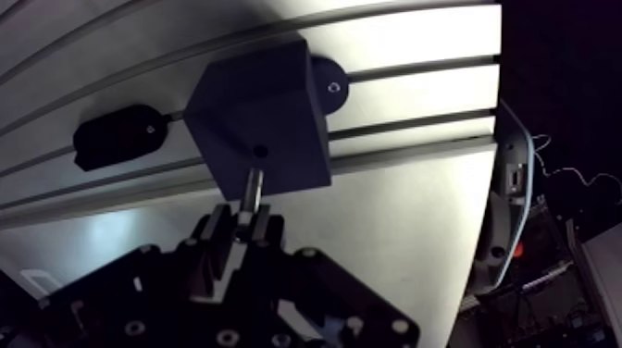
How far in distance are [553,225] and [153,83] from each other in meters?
1.94

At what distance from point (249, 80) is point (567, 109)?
1.65 meters

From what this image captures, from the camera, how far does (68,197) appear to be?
348mm

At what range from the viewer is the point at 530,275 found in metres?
1.48

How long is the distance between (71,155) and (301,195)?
239mm

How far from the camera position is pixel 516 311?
5.713 ft

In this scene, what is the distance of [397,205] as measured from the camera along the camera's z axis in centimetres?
33.1

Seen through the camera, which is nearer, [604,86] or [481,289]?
[481,289]

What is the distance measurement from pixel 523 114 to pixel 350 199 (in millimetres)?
1360

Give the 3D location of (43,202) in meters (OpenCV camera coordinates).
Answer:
(-0.330, 0.023, 0.355)

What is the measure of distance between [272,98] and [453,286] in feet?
1.25

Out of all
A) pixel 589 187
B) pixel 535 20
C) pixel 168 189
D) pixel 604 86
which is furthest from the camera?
pixel 589 187

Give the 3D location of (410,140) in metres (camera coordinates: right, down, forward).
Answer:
(0.087, -0.037, 0.291)

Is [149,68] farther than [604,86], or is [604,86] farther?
[604,86]

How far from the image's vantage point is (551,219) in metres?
1.56

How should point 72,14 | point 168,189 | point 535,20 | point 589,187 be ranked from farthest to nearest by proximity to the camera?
1. point 589,187
2. point 535,20
3. point 168,189
4. point 72,14

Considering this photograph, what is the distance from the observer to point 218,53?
0.24 metres

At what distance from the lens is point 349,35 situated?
0.752ft

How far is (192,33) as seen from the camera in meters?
0.23

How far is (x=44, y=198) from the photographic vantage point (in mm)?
351

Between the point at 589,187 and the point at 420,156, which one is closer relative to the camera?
the point at 420,156

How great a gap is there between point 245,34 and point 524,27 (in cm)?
125.2

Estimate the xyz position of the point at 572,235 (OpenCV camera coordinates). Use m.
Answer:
(1.603, 0.314, 1.687)
